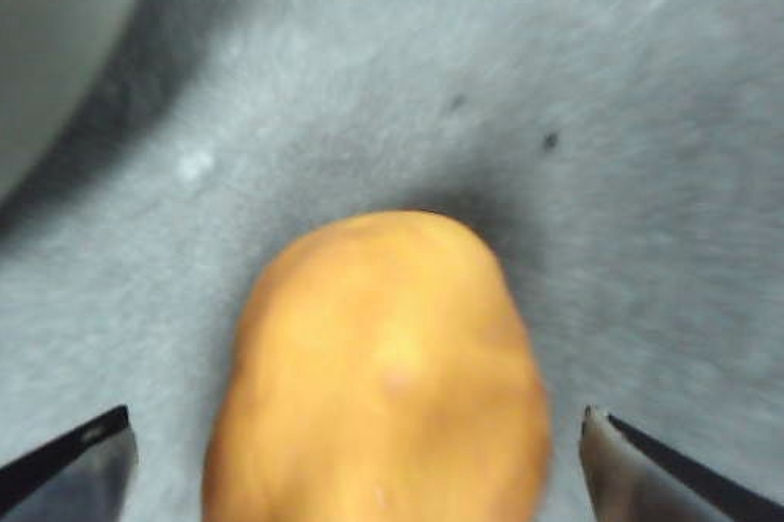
1. How far does the small orange-brown potato sit from the gripper fingertips?
3.0 centimeters.
